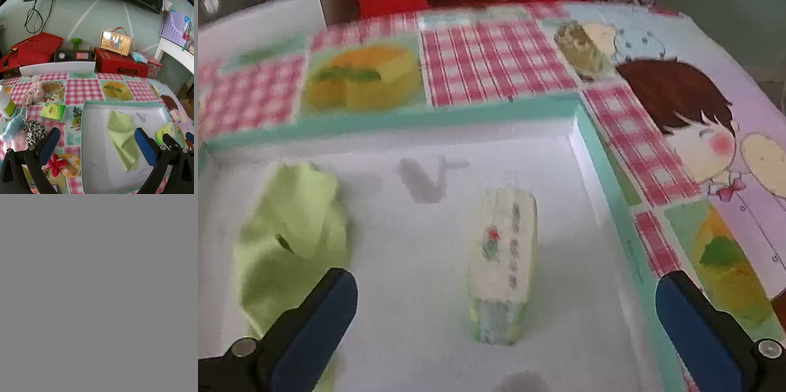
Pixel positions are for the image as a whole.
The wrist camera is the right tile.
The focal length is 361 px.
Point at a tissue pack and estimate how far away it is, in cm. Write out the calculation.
Position in the image: (503, 262)
Edge pixels: (468, 261), (534, 268)
Span in pixels = √((534 − 468)² + (268 − 261)²) = 66 px
Physical span ≈ 2.3 cm
Distance from the camera = focal length × physical span / span in pixels = 361 × 2.3 / 66 = 12.6 cm
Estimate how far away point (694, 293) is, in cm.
8.4
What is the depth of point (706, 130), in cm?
26.2
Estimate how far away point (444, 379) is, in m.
0.148
